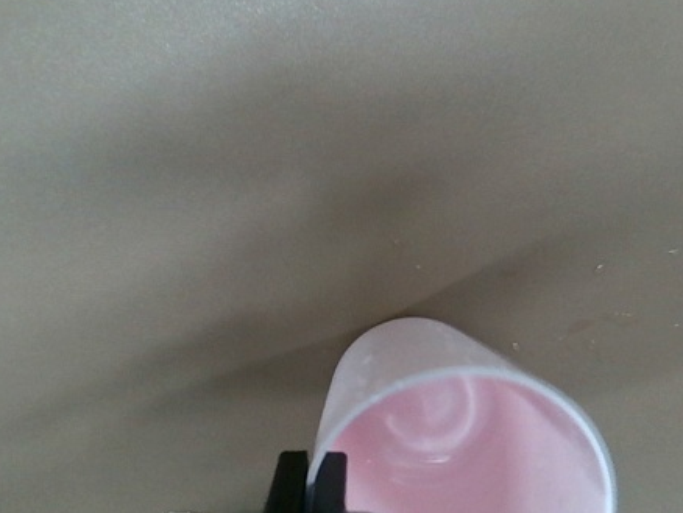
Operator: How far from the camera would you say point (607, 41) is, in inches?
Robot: 7.5 inches
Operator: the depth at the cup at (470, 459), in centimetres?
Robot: 21.8 centimetres
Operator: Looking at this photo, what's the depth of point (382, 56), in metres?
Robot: 0.186 metres
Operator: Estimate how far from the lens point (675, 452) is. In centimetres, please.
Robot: 24.9 centimetres
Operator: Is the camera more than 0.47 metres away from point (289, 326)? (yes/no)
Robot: no
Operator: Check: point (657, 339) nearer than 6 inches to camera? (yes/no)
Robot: no
